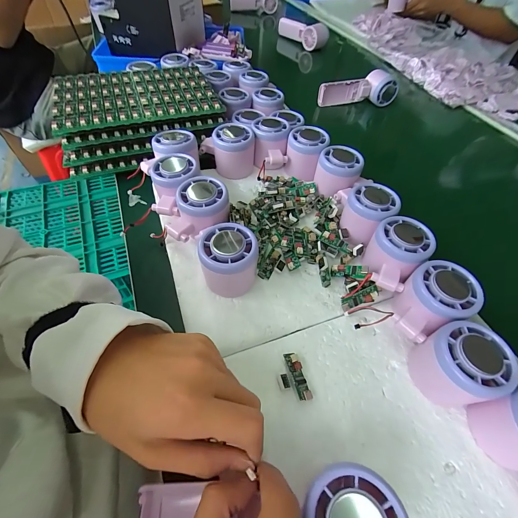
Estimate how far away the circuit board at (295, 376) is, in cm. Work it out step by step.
Edges: (284, 354), (301, 401)
Actual size ≈ 4.3 cm
Apparent size = √((301 − 284)² + (401 − 354)²) = 50 px
Focal length ≈ 280 px
Depth = focal length × actual size / apparent size = 280 × 4.3 / 50 = 24.1 cm
